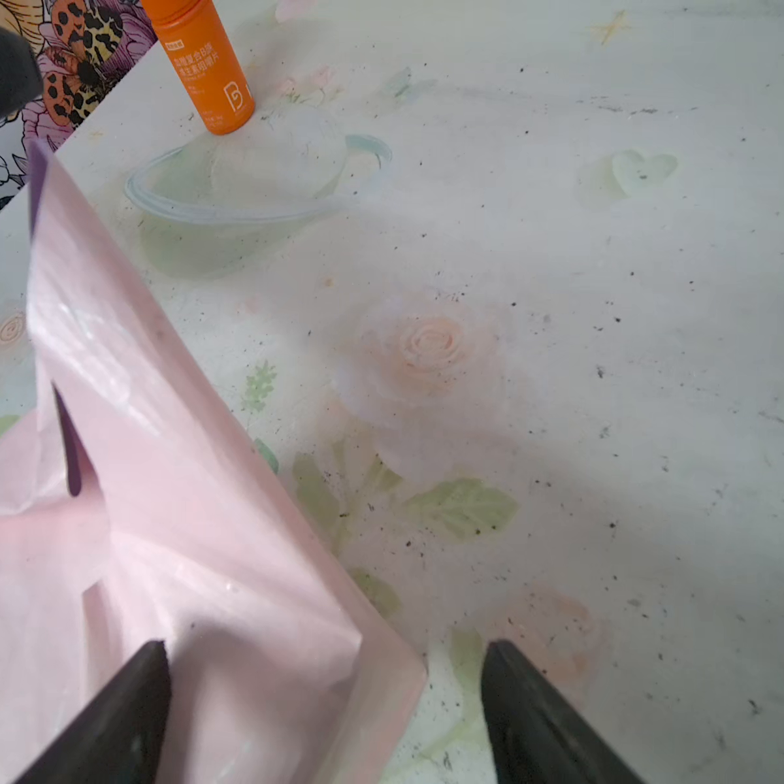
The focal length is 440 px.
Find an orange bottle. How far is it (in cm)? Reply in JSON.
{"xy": [193, 36], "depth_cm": 35.6}
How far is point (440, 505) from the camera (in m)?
0.22
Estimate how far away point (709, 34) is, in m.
0.29
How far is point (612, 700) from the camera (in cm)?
17.1
